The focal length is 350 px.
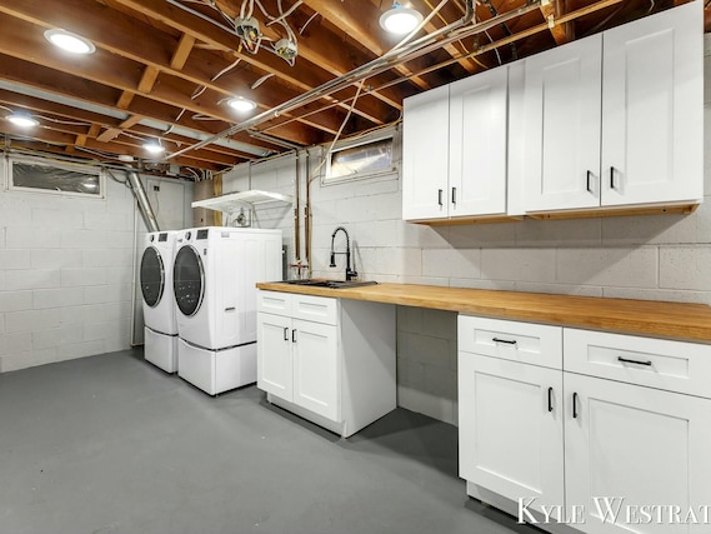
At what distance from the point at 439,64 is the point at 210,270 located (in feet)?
7.69

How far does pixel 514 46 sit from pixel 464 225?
3.60 ft

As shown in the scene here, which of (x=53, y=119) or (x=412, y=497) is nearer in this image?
(x=412, y=497)

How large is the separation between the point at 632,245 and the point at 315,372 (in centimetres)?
203

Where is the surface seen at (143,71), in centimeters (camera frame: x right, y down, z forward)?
(-140, -128, 230)

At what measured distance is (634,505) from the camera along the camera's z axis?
53.7 inches

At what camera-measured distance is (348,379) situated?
240 cm

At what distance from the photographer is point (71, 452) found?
224 centimetres

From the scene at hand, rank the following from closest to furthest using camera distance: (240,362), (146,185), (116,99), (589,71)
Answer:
(589,71) → (116,99) → (240,362) → (146,185)

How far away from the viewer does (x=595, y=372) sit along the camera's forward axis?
4.65ft

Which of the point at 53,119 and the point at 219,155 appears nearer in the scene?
the point at 53,119

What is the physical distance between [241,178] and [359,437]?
10.8 feet

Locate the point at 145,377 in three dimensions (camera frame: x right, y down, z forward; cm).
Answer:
(-215, 112, 358)

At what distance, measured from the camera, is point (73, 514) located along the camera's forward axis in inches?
67.5

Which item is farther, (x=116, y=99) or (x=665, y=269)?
(x=116, y=99)

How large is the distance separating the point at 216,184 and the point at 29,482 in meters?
3.56

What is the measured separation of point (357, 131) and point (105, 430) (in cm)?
303

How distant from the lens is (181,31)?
1.91 meters

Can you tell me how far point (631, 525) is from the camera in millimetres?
1380

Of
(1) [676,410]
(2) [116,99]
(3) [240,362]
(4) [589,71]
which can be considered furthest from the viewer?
(3) [240,362]

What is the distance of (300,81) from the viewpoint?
226 cm

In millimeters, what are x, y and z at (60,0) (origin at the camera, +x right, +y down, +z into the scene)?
(-1430, -1289, 1688)

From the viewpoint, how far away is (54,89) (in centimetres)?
232
